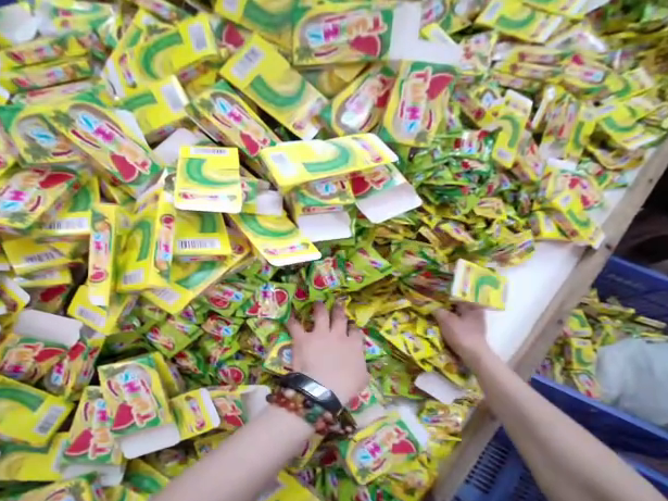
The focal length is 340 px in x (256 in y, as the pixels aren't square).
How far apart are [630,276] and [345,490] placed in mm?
1170

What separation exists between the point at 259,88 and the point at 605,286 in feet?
4.135

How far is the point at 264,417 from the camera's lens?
0.243 metres

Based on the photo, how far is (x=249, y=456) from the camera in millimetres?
210

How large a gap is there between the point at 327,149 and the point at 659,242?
197.2cm

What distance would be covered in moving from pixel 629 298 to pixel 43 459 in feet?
4.771

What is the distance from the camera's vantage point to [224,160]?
0.330 m

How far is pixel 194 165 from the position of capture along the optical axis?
1.027 feet

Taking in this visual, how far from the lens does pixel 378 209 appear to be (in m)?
0.366

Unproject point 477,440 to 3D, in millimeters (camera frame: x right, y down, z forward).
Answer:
(174, 311, 411)

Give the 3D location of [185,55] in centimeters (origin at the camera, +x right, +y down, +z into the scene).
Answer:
(-14.9, -24.6, 35.3)

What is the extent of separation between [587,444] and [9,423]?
0.506 meters

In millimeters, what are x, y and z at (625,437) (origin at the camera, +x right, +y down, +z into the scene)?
(654, 570, 818)

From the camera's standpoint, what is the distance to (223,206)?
0.280 metres

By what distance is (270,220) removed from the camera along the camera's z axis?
1.098 ft

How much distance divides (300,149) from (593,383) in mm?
968

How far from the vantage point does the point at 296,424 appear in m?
0.245

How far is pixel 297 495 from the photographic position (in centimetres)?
29.6
